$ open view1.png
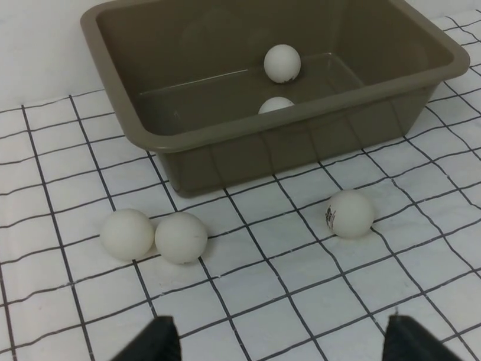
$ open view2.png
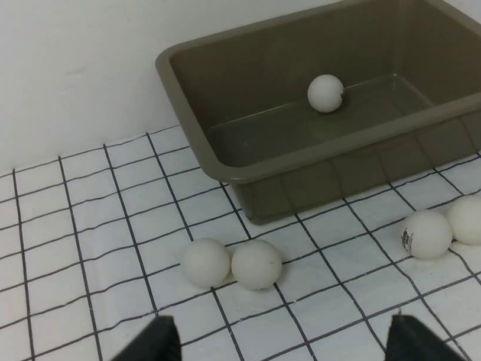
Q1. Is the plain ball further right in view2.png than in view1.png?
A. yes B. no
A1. A.

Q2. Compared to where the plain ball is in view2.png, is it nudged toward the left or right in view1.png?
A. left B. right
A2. A.

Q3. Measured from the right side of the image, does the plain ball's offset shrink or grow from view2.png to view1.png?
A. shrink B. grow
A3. B.

